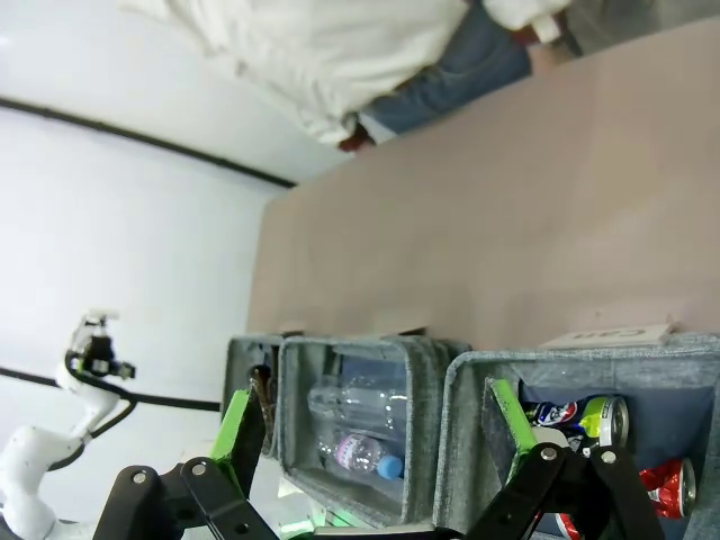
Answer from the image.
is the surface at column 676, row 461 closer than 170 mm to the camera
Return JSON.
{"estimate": false}
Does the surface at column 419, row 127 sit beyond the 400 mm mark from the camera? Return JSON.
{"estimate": true}
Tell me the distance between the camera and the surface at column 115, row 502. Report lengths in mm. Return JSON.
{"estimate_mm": 73}
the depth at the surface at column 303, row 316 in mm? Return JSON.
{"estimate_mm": 807}
